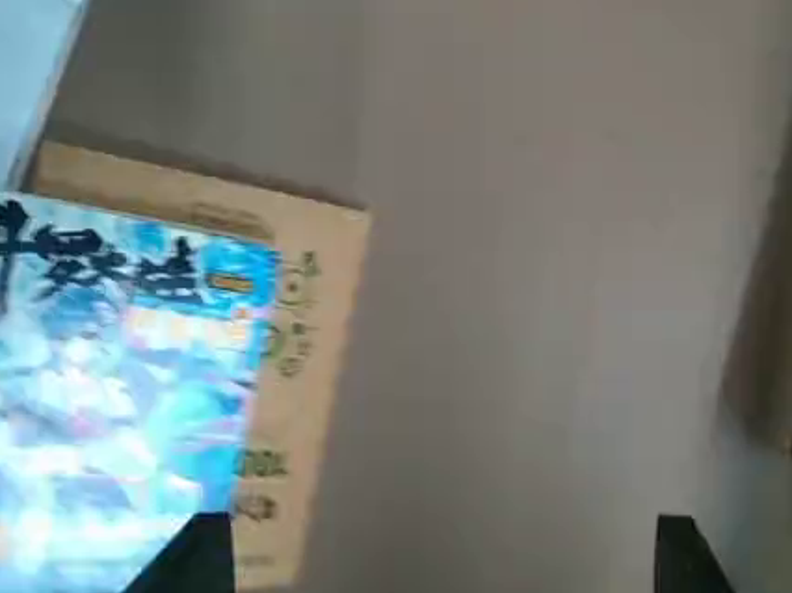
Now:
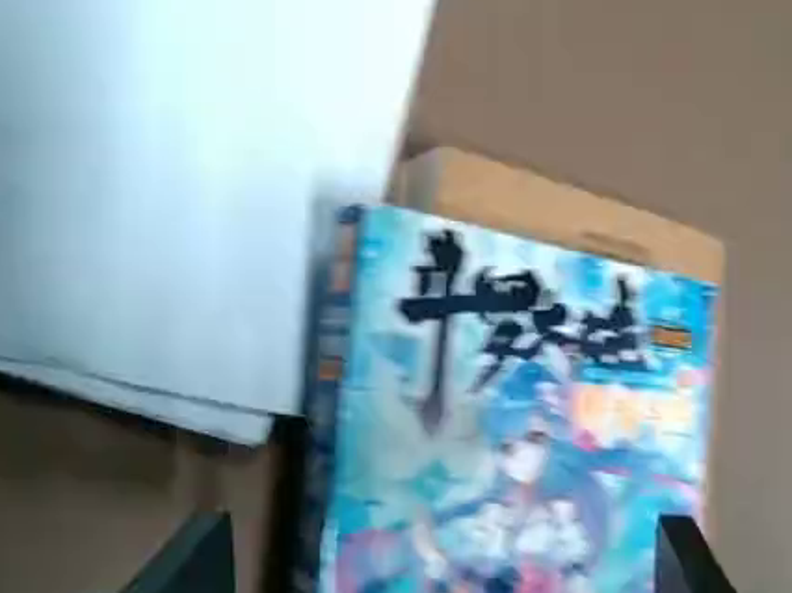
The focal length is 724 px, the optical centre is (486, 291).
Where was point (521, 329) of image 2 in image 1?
[80, 267]
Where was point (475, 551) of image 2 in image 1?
[31, 397]
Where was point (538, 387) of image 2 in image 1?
[94, 304]
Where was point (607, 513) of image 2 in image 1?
[155, 392]
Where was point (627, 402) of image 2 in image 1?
[180, 323]
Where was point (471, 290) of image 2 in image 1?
[32, 239]
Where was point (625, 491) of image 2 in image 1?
[175, 380]
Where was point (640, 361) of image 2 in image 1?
[195, 297]
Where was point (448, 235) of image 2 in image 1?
[12, 204]
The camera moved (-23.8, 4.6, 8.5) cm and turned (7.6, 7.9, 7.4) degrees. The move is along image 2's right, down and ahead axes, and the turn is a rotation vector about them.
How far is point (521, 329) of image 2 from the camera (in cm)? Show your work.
Match in image 1: (80, 267)
Lens distortion: small
Without the rotation = (80, 267) rotated by (-7.6, -7.9, -7.4) degrees = (-61, 431)
Disparity in x = -61 − 521 = -582 px
Pixels from centre = -61 − 486 = -547 px
Depth = (focal length × move right − pixels from centre × move ahead) ÷ disparity = (724 × (-23.8) − (-547) × 8.5) ÷ (-582) = (-17231.2 − (-4649.5)) ÷ (-582) = -12581.7 ÷ (-582) = 21.6 cm
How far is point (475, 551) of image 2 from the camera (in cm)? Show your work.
Match in image 1: (31, 397)
Lens distortion: small
Without the rotation = (31, 397) rotated by (-7.6, -7.9, -7.4) degrees = (-116, 589)
Disparity in x = -116 − 475 = -591 px
Pixels from centre = -116 − 486 = -602 px
Depth = (focal length × move right − pixels from centre × move ahead) ÷ disparity = (724 × (-23.8) − (-602) × 8.5) ÷ (-591) = (-17231.2 − (-5117)) ÷ (-591) = -12114.2 ÷ (-591) = 20.5 cm
